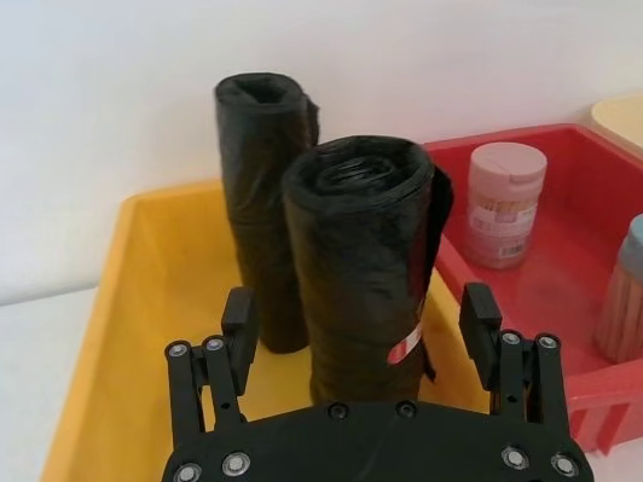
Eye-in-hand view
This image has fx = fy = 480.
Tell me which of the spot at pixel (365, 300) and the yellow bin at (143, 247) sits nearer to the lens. spot at pixel (365, 300)
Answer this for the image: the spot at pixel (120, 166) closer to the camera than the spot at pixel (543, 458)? no
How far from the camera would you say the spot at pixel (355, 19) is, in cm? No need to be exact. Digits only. 33
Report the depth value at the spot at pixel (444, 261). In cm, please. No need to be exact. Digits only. 26
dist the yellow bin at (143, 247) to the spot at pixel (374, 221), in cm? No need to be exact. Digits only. 25
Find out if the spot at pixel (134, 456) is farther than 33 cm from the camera no
